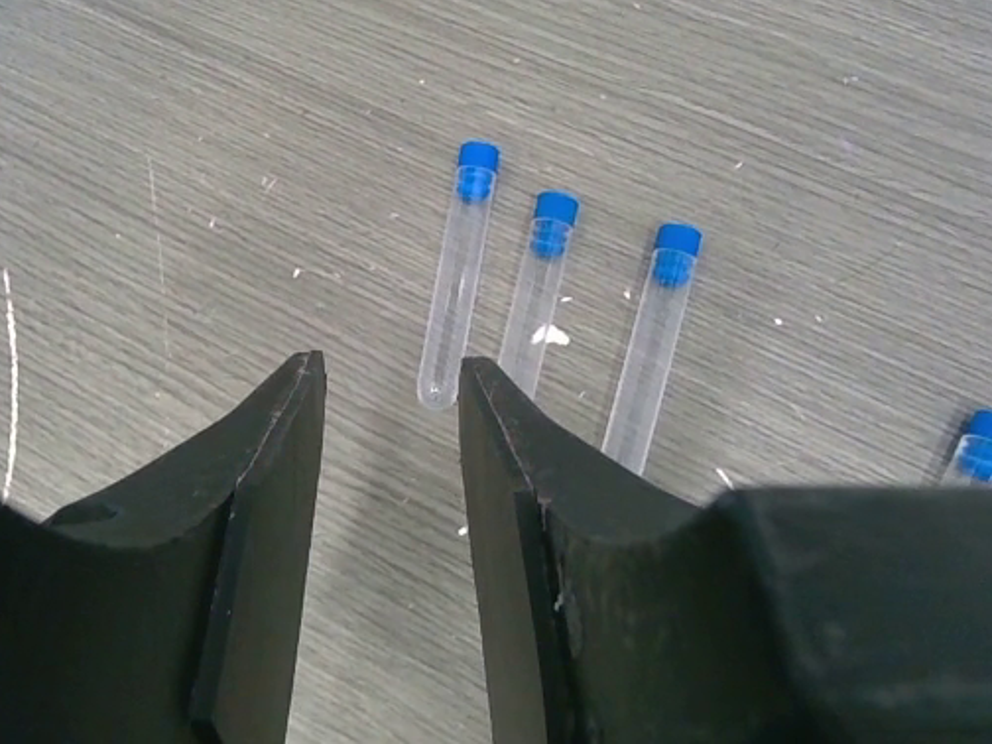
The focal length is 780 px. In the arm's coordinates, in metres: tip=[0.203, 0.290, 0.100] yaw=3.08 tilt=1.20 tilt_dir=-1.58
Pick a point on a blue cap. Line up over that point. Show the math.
Blue cap: pixel (676, 237)
Going straight down, the gripper lands at: (428, 431)
Error right in the image ≈ 0.075 m
Error up in the image ≈ 0.054 m
Image right, in the arm's axes = (cos(yaw), sin(yaw)) = (cos(3.08), sin(3.08)) = (-0.998, 0.062)
Image up, in the arm's axes = (-sin(yaw), cos(yaw)) = (-0.062, -0.998)
Move = error right * image right + error up * image up = 0.075 * (-0.998, 0.062) + 0.054 * (-0.062, -0.998) = (-0.078, -0.049) m
Goal = tip + move = (0.203, 0.290) + (-0.078, -0.049) = (0.125, 0.241) m
Distance to move = sqrt((-0.078)^2 + (-0.049)^2) = 0.092 m
Already lined up (within 0.02 m)? 0.092 >= 0.02, so no
